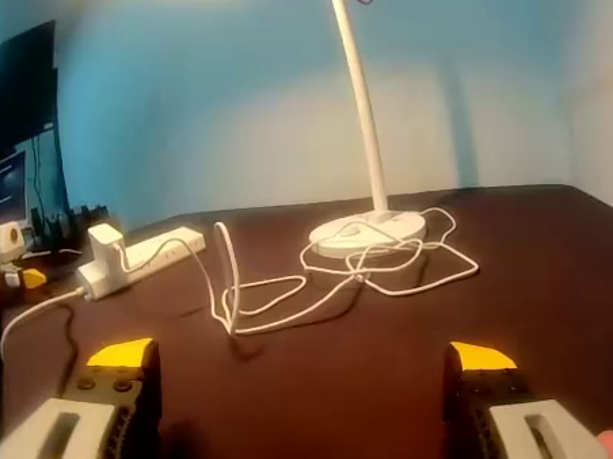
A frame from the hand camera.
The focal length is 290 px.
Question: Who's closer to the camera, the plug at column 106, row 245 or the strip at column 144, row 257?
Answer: The plug

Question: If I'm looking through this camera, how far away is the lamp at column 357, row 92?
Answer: 32.5 cm

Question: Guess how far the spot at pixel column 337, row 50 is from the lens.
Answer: 56.1 cm

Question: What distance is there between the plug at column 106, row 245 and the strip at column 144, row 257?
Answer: 8.2 cm

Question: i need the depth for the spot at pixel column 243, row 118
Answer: 73.9 cm

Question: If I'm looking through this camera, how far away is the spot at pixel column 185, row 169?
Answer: 91.8 cm

